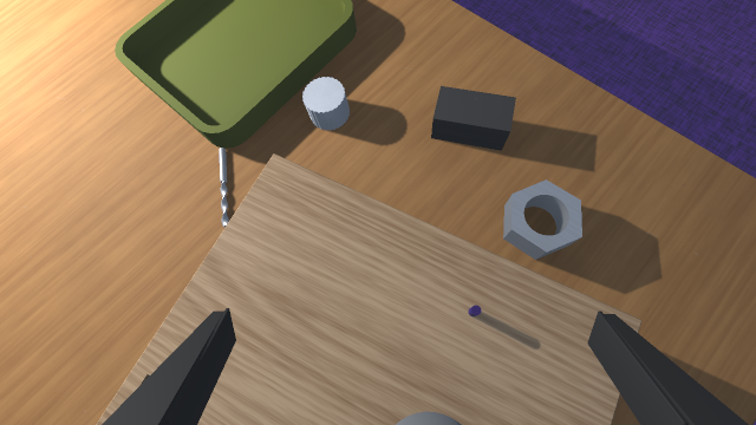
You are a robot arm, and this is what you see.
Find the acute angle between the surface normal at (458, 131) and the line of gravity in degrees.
90
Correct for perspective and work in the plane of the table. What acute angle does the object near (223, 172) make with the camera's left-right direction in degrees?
80
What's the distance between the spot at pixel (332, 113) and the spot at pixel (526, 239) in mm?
147
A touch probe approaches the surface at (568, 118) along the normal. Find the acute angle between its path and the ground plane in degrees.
90
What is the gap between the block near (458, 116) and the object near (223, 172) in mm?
145
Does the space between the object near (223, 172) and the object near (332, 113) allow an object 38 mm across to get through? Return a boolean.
True
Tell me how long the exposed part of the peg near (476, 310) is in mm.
10
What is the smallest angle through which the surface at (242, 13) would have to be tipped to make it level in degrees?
0
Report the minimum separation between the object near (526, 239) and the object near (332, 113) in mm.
125
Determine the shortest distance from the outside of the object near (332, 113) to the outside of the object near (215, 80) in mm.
18
